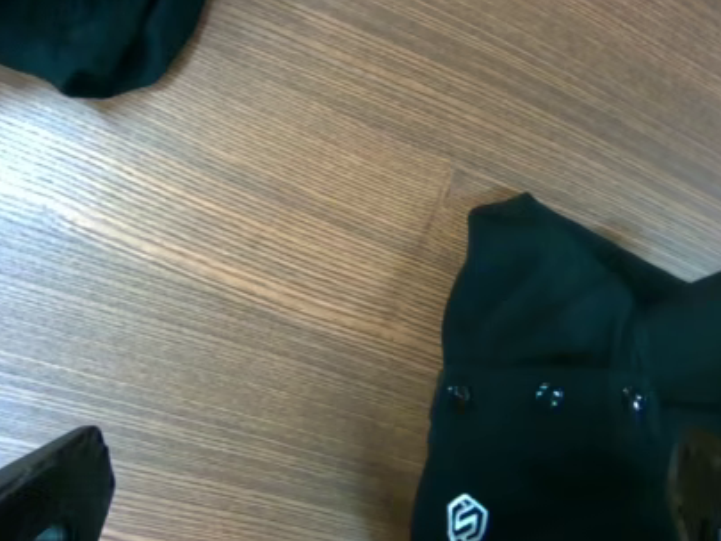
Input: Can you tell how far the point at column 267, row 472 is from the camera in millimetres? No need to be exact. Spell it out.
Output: Two hundred eighty-five millimetres.
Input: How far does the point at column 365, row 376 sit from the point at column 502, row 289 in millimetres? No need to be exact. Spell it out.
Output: Eighty millimetres.
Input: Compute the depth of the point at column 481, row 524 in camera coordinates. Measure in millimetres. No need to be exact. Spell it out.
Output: Two hundred forty-eight millimetres.
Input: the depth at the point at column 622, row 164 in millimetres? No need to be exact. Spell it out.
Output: Three hundred twelve millimetres.
